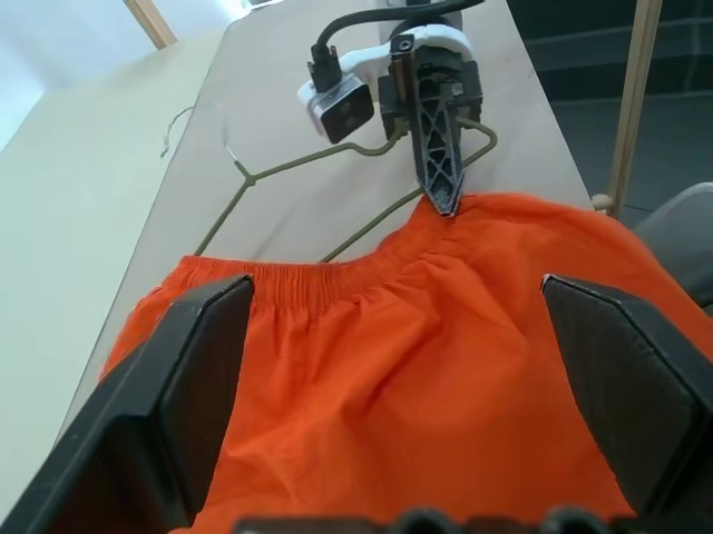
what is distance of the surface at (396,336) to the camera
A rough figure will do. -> 24 centimeters
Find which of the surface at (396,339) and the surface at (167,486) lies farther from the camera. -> the surface at (396,339)
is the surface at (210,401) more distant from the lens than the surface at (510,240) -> nope
